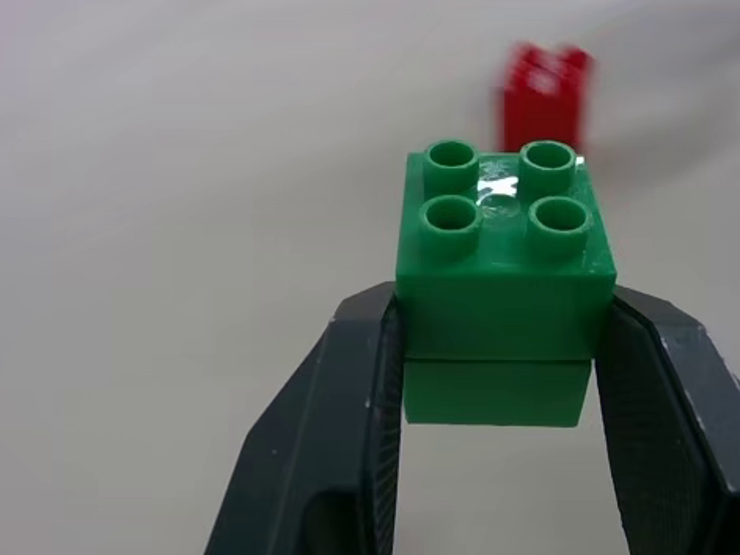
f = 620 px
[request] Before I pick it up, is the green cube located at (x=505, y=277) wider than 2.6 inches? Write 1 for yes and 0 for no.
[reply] 0
